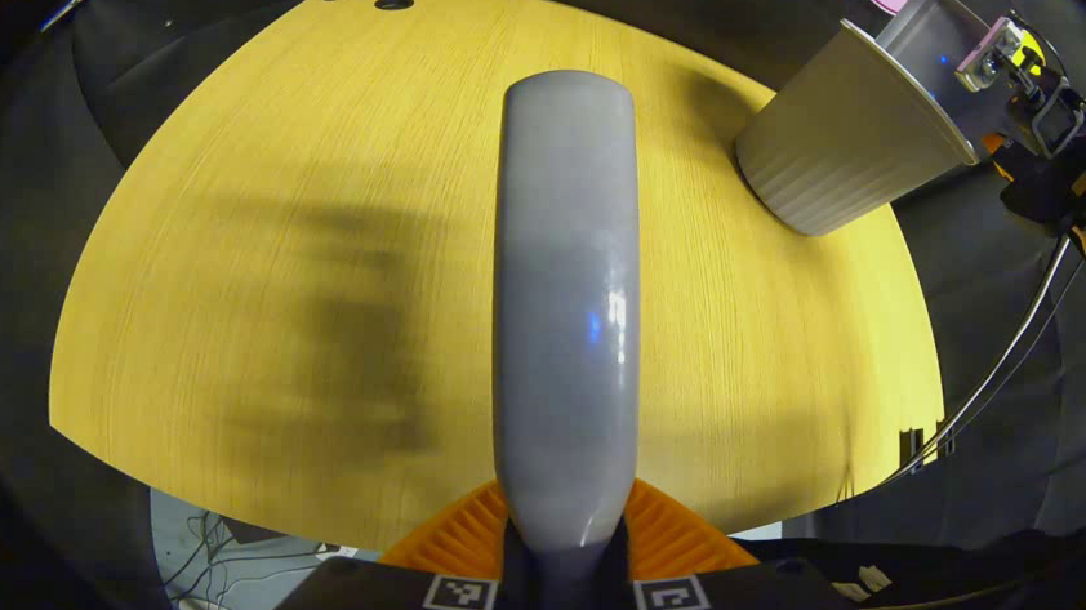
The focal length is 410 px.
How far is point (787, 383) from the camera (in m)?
0.316
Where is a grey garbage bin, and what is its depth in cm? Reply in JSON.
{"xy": [848, 147], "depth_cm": 30.2}
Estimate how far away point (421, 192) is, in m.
0.251
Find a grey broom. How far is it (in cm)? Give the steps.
Position in the image: (566, 307)
Edges: (495, 408), (637, 408)
Span in the image = 637 - 495 = 142 px
Real span ~ 3.7 cm
Depth = focal length * real span / span in the image = 410 * 3.7 / 142 = 10.7 cm
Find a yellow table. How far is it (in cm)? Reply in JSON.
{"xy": [262, 203], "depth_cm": 20.3}
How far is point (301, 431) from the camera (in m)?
0.168
